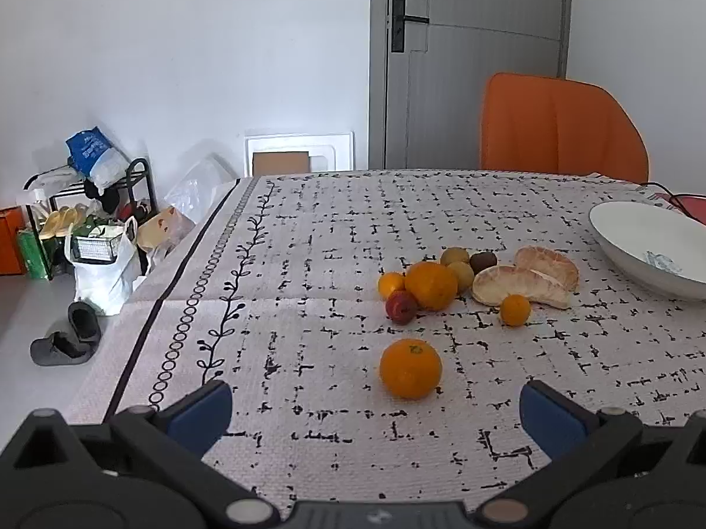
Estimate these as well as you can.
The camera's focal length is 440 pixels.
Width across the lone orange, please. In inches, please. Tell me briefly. Somewhere near 1.5 inches.
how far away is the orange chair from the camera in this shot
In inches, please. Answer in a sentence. Its depth is about 36.6 inches.
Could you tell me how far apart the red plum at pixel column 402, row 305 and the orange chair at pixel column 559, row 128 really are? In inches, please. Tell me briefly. ~32.3 inches
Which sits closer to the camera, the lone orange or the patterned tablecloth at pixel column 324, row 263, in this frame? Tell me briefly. The lone orange.
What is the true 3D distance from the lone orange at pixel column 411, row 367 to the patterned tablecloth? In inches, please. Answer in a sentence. I get 6.8 inches.
